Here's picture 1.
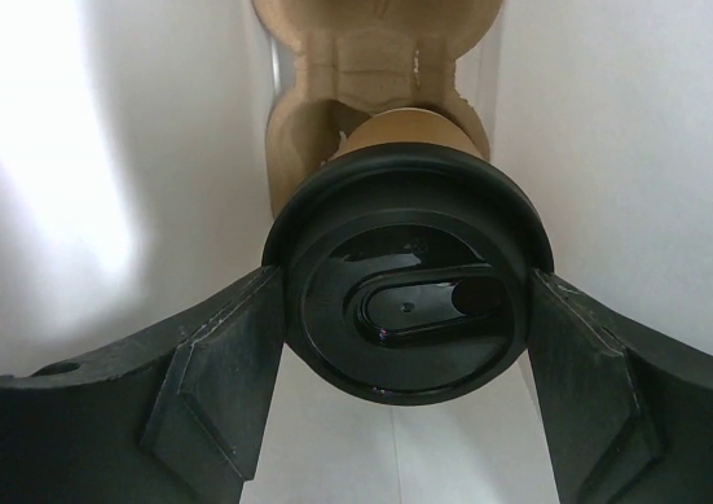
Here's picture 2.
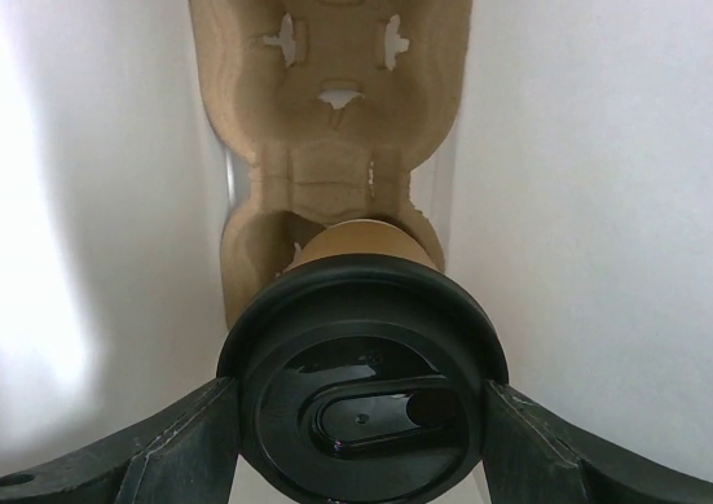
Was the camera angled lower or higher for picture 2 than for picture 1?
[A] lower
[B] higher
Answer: [B]
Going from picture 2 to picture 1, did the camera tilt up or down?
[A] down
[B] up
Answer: [A]
